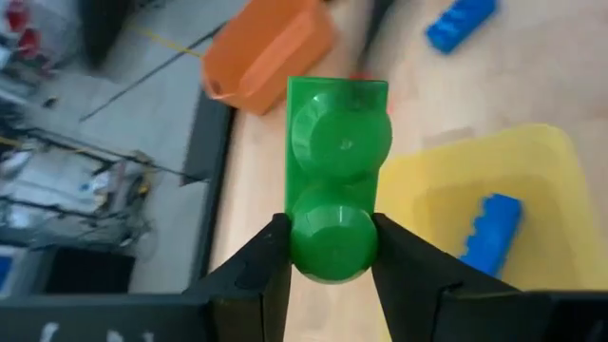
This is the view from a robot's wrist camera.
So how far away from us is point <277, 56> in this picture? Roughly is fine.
I'd estimate 49 cm.
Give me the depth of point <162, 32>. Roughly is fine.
Roughly 372 cm.
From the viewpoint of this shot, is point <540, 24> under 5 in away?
no
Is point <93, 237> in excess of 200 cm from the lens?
yes
